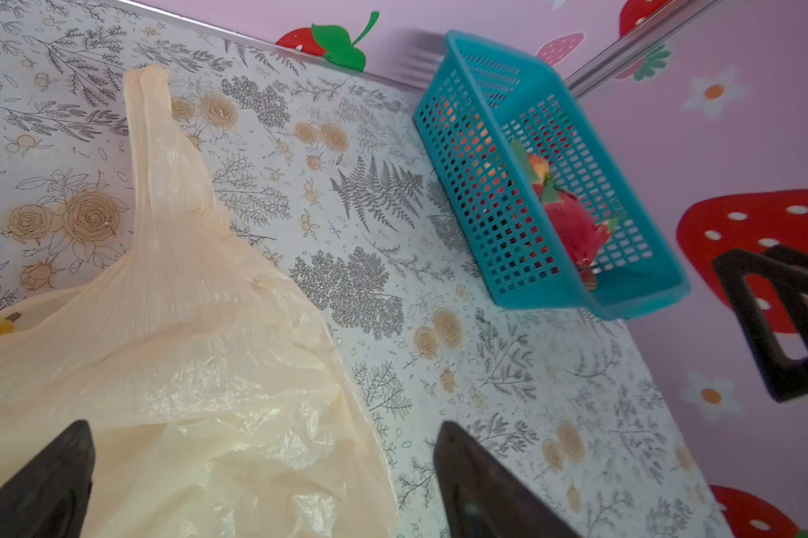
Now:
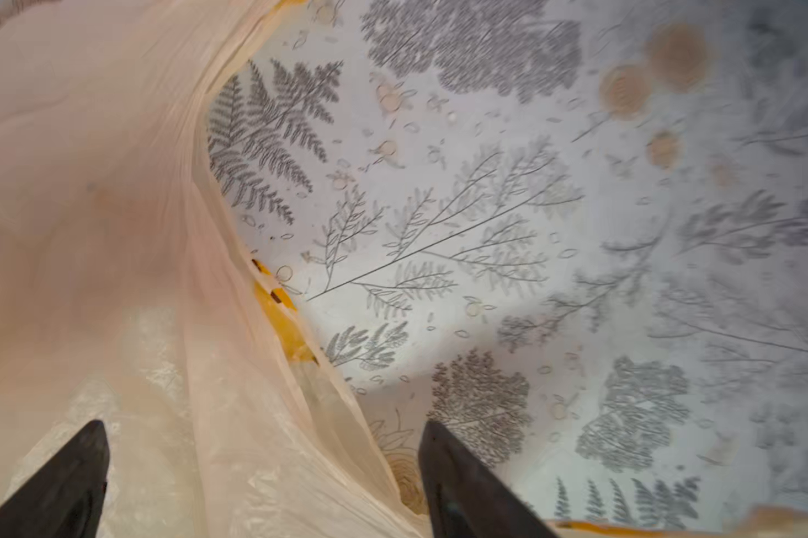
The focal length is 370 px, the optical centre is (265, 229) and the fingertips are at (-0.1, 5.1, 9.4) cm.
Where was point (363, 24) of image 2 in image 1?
[291, 274]
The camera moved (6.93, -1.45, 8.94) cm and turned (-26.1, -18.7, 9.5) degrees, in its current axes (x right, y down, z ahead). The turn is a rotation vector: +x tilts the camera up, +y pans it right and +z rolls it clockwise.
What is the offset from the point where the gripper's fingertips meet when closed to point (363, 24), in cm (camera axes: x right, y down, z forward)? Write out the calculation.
In image 1: (291, 274)
Lens distortion: small
With the camera's turn undone = (291, 274) rotated by (26.1, 18.7, -9.5) degrees = (420, 79)
Shift in x = 420 − 363 = 57 px
Pixels from centre = 420 − 265 = 155 px
Depth = (focal length × move right − pixels from centre × move ahead) ÷ shift = (370 × 6.93 − 155 × 8.94) ÷ 57 = (2564.1 − 1385.7) ÷ 57 = 1178.4 ÷ 57 = 20.7 cm
Right of the camera ≈ 5.5 cm
Down from the camera ≈ -10.8 cm
Offset = (right, down, depth) − fingertips = (5.5, -10.8, 20.7) − (-0.1, 5.1, 9.4) = (5.6, -15.9, 11.3) cm
Between the fingers? no
